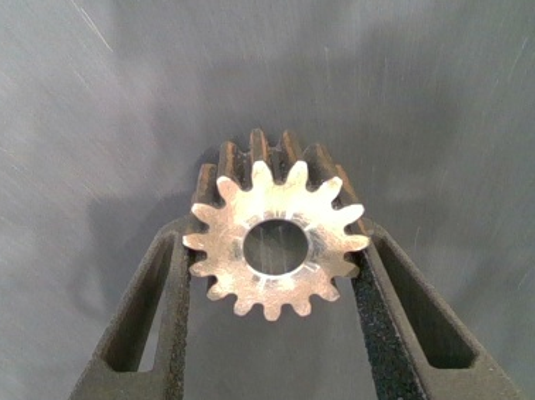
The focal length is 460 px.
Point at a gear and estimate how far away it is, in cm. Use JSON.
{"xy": [283, 204], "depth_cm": 10.1}
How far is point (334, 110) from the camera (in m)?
0.130
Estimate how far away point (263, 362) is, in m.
0.174
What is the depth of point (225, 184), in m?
0.100
